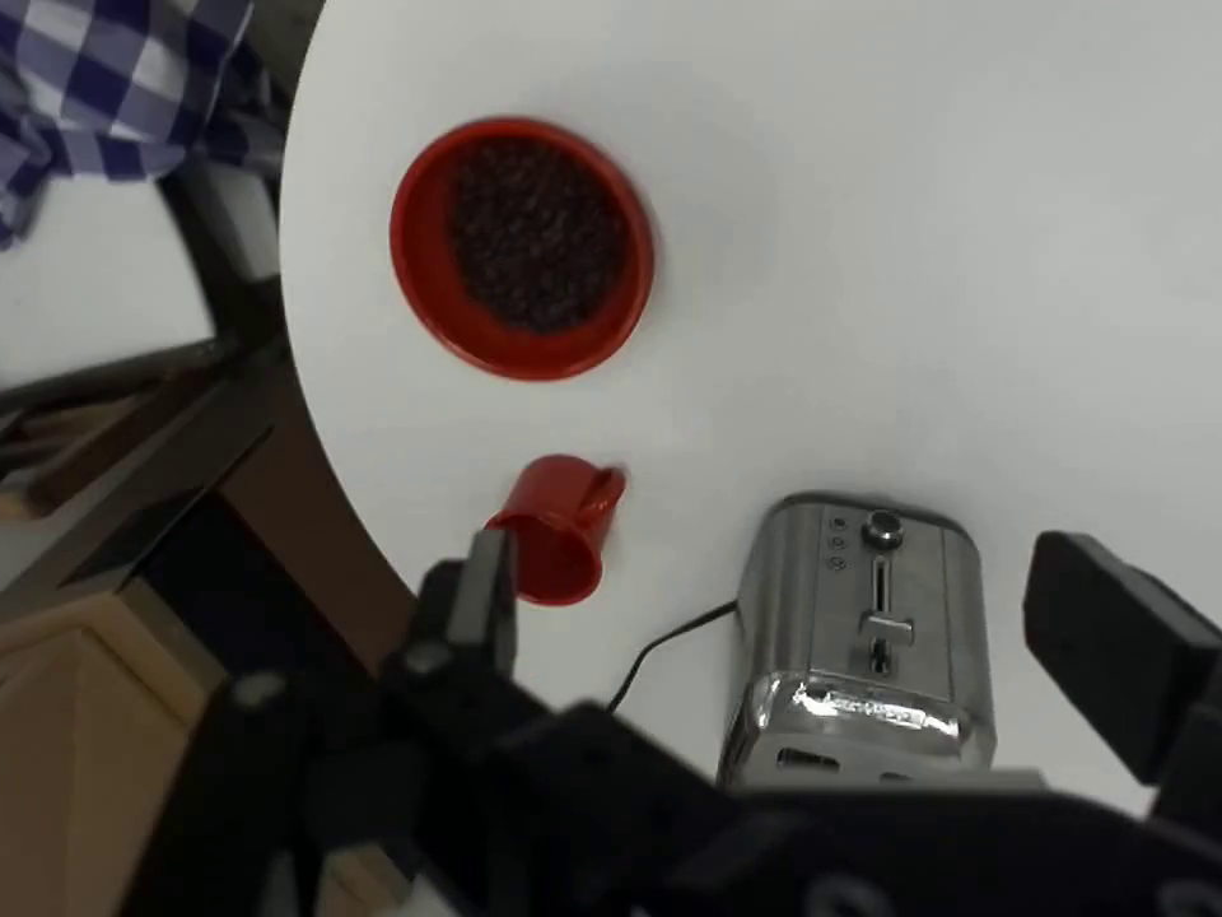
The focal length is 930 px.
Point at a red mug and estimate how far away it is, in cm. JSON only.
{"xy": [554, 513], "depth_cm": 67.0}
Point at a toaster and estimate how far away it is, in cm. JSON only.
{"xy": [864, 673], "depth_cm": 55.6}
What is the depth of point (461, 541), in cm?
80.9
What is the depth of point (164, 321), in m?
1.027
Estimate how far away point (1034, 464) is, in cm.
63.3
